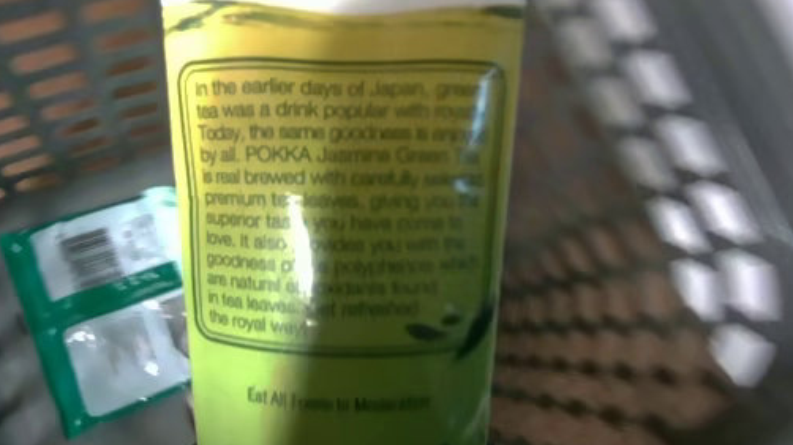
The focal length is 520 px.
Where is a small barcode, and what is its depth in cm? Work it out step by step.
Pixel: (89, 251)
Opposite edges: (83, 234), (100, 285)
Size in the image = √((100 - 83)² + (285 - 234)²) = 54 px
True size ≈ 3.7 cm
Depth = focal length × true size / size in the image = 520 × 3.7 / 54 = 35.6 cm
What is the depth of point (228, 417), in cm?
5.6
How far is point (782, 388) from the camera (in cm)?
20.8
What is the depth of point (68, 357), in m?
0.329
